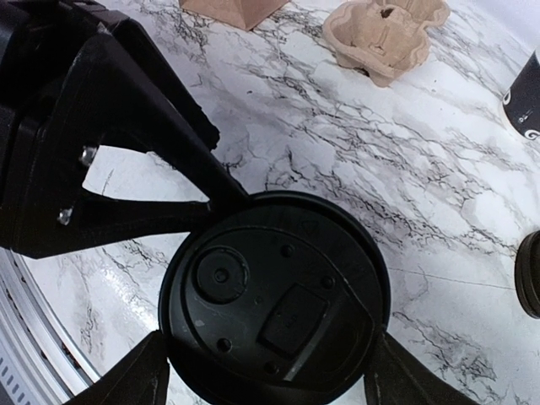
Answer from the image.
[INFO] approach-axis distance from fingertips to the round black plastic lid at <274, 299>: 0.6cm
